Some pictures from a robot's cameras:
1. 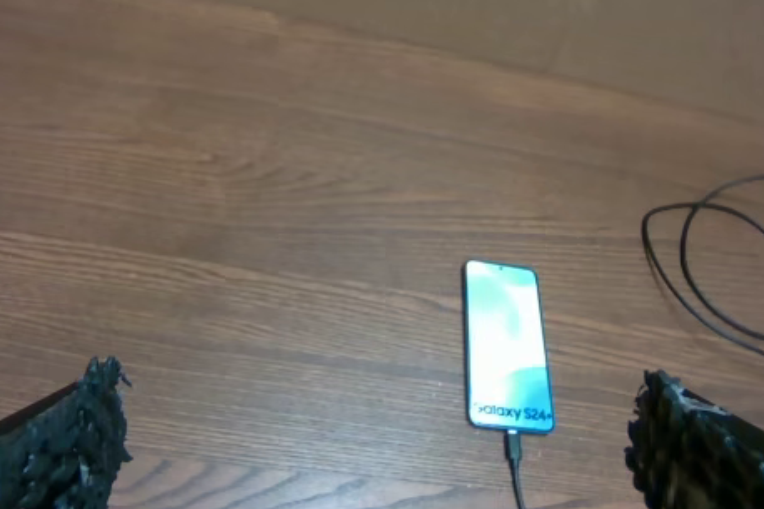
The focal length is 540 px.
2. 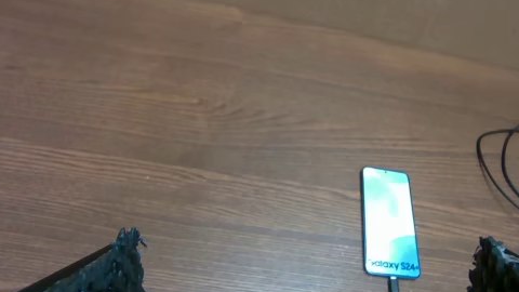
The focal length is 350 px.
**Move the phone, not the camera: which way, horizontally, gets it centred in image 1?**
left

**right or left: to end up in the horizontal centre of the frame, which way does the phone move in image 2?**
left

